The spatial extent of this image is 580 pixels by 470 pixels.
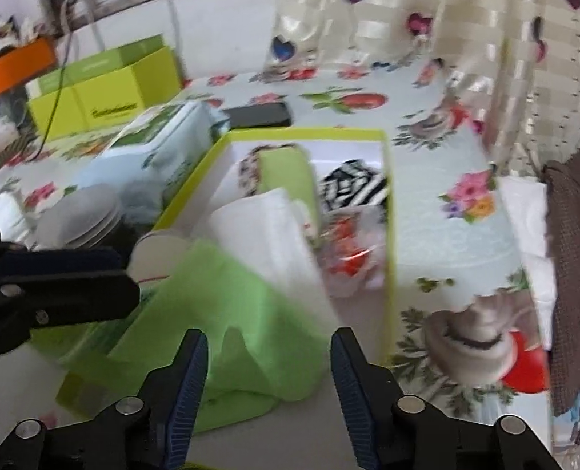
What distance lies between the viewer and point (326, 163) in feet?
1.067

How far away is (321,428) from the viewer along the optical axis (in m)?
0.148

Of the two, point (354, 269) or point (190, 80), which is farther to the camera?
point (190, 80)

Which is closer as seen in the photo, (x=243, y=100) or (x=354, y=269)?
(x=354, y=269)

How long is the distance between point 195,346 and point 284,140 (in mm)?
253

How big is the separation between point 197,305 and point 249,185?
0.116m

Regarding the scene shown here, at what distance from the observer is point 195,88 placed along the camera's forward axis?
23.99 inches

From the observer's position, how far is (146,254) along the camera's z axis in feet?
0.605

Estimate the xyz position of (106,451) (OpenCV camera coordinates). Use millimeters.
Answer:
(-38, 46, 56)

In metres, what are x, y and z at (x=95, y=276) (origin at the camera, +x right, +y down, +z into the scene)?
(-0.068, 0.014, 0.109)

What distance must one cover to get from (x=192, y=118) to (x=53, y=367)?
9.62 inches

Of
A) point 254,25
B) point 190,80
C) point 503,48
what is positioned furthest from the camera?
point 190,80

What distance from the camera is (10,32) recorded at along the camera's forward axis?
1.769ft

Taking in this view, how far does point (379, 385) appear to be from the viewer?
0.085 metres

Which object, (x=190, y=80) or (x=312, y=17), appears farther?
(x=190, y=80)

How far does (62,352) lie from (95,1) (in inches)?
30.42

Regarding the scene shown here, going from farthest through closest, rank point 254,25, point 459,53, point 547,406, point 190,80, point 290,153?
point 190,80 > point 254,25 > point 459,53 > point 290,153 > point 547,406

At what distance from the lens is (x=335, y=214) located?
22.1 cm

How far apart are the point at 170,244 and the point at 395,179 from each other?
20.4 centimetres

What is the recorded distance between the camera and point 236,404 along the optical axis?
5.91 inches

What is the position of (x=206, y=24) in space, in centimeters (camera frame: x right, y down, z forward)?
(-14.9, -39.8, 56.2)

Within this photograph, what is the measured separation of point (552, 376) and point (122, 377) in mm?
480

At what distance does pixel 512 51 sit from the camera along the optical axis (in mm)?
398
